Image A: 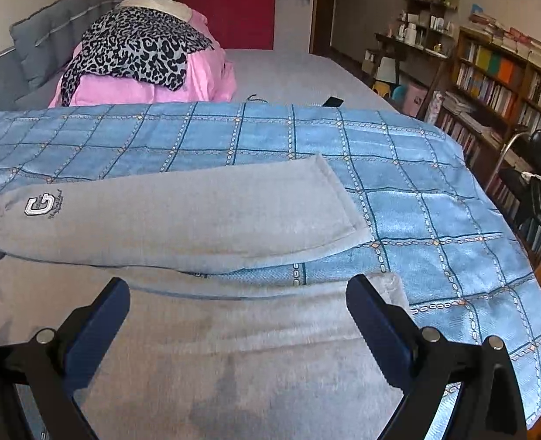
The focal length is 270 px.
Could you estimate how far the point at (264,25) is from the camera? About 2.680 metres.
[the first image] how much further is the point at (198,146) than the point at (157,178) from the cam About 0.089 metres.
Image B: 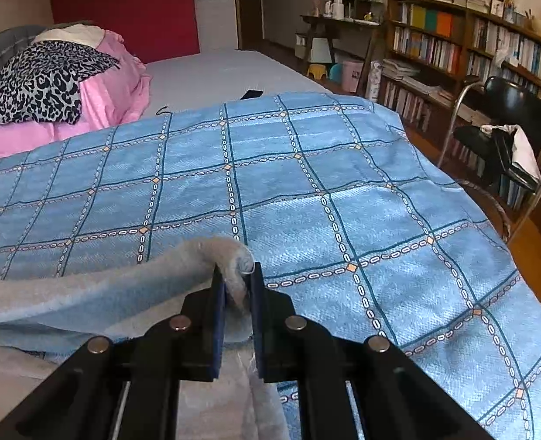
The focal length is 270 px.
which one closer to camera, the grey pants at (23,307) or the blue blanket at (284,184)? The grey pants.
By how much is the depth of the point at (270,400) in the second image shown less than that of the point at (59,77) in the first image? 0.794 metres.
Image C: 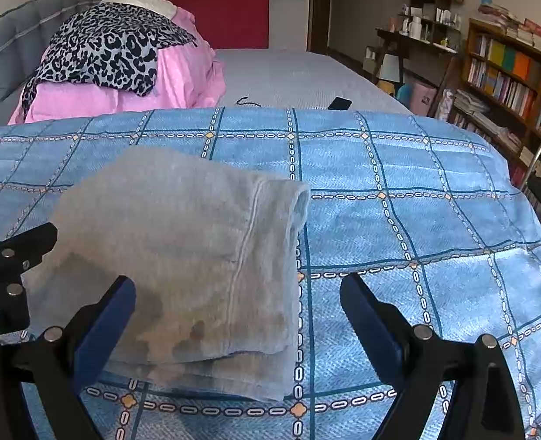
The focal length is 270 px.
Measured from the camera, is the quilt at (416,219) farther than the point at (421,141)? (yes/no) No.
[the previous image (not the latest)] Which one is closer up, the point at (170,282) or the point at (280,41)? The point at (170,282).
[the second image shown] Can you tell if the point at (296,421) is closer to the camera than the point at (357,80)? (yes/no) Yes.
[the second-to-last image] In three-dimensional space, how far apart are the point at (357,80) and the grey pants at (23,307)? About 2.854 metres.
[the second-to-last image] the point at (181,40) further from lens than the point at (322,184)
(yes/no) Yes.
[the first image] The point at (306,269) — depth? About 0.367 metres.
